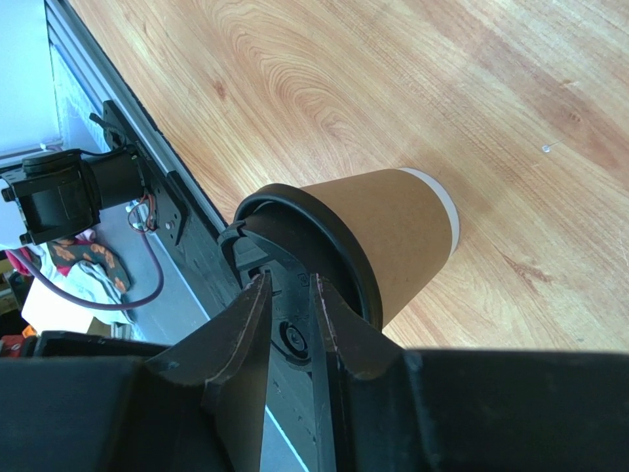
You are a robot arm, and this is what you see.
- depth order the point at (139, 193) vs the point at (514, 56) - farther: the point at (139, 193)
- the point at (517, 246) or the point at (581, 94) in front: the point at (581, 94)
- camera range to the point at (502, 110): 19 cm
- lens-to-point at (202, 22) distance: 33 cm
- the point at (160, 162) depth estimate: 47 cm
